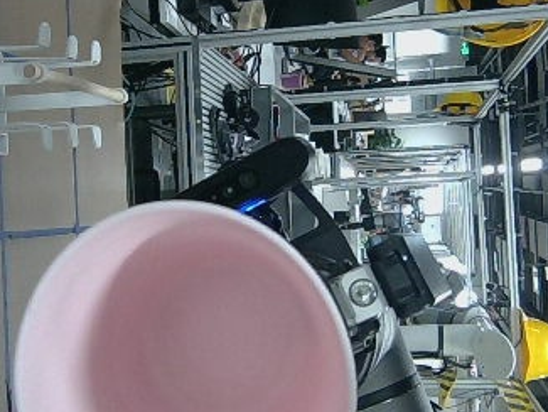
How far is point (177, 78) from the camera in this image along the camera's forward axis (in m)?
2.041

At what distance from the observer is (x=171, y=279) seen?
0.239m

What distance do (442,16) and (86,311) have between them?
1.810 meters

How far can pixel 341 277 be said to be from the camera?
10.41 inches

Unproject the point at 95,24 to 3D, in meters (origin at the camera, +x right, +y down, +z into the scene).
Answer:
(-0.309, -0.314, 1.341)

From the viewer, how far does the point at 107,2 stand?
1.399 m

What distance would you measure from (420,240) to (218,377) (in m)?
0.094

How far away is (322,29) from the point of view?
201.8 centimetres

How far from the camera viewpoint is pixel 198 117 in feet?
6.730

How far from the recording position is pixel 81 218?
1247mm

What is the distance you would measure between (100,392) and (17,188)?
0.876 meters

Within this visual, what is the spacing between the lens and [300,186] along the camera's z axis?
37.9 centimetres

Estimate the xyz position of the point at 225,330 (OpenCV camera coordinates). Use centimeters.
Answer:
(-1.6, 3.9, 24.8)

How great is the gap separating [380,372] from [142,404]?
0.782ft

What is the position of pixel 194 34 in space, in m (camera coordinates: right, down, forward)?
(-0.219, -0.471, 2.143)

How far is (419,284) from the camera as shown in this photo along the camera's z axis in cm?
27.2

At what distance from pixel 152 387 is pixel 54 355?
1.88 inches
